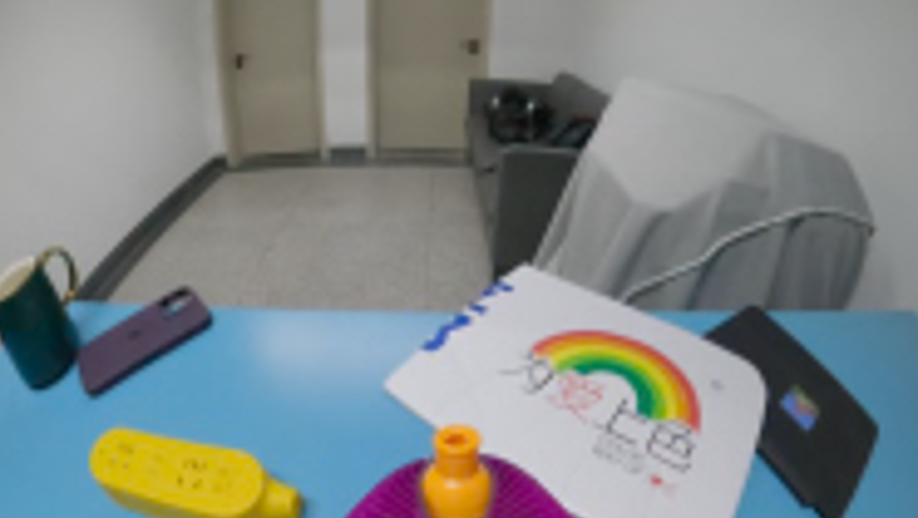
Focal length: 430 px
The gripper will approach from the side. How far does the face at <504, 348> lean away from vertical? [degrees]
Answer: about 88 deg
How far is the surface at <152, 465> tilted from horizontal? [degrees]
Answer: about 2 deg
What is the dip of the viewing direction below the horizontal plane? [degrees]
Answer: about 33 deg
